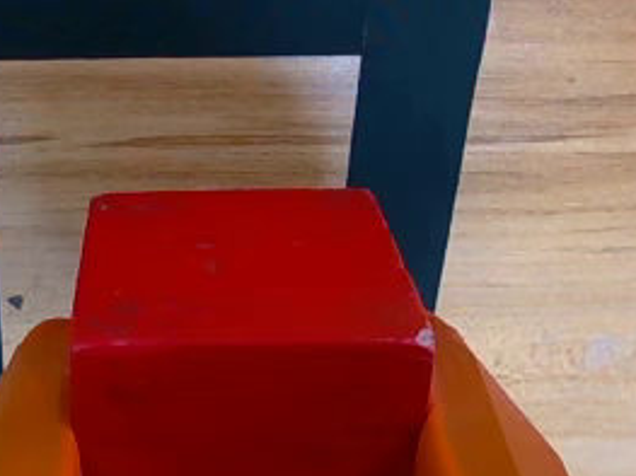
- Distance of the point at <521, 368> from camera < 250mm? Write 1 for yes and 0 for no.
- 1
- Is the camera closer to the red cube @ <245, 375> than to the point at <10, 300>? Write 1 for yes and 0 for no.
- 1
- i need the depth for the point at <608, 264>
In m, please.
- about 0.188m
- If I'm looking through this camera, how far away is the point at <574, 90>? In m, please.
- about 0.170m
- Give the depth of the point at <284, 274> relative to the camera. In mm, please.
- about 119mm
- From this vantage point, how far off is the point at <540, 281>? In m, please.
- about 0.187m
